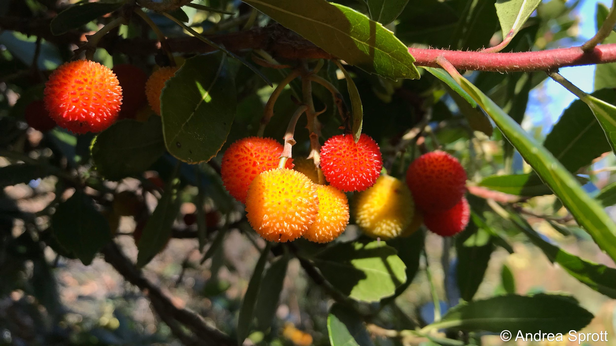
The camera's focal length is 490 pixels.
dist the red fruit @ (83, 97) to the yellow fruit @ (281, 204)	5.6 centimeters
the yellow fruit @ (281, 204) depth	11.6 centimeters
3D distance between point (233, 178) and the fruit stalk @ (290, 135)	1.9 centimeters
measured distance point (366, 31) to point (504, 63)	3.6 centimeters
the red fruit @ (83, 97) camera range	12.1 centimeters
